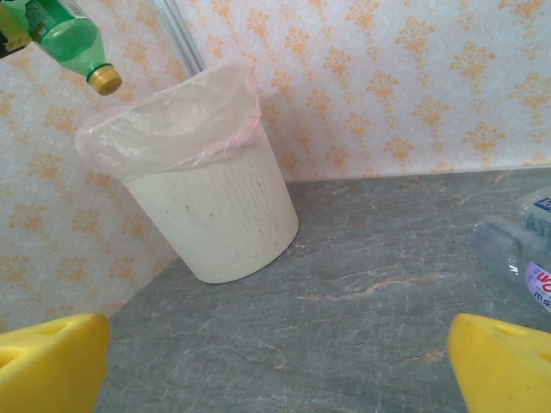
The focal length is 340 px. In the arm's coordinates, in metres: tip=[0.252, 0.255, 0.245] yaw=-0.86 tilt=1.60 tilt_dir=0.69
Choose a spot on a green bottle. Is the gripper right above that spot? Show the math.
Green bottle: at (62, 29)
Where the gripper would land: below the picture
Offset right in the picture ≈ -0.153 m
Offset up in the picture ≈ 0.294 m
Picture right, in the arm's axes = (cos(yaw), sin(yaw)) = (cos(-0.86), sin(-0.86)) = (0.652, -0.758)
Picture up, in the arm's axes = (-sin(yaw), cos(yaw)) = (0.758, 0.652)
Move = offset right × picture right + offset up × picture up = -0.153 × (0.652, -0.758) + 0.294 × (0.758, 0.652) = (0.123, 0.308) m
Goal = tip + move = (0.252, 0.255) + (0.123, 0.308) = (0.375, 0.563) m
Length of the move = √(0.123² + 0.308²) = 0.332 m
Lined up (within 0.02 m)? 0.332 ≥ 0.02, so no
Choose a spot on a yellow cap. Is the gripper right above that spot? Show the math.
Yellow cap: at (106, 81)
Where the gripper would land: below the picture
Offset right in the picture ≈ -0.150 m
Offset up in the picture ≈ 0.310 m
Picture right, in the arm's axes = (cos(yaw), sin(yaw)) = (cos(-0.86), sin(-0.86)) = (0.652, -0.758)
Picture up, in the arm's axes = (-sin(yaw), cos(yaw)) = (0.758, 0.652)
Move = offset right × picture right + offset up × picture up = -0.150 × (0.652, -0.758) + 0.310 × (0.758, 0.652) = (0.137, 0.316) m
Goal = tip + move = (0.252, 0.255) + (0.137, 0.316) = (0.389, 0.571) m
Length of the move = √(0.137² + 0.316²) = 0.344 m
Lined up (within 0.02 m)? 0.344 ≥ 0.02, so no
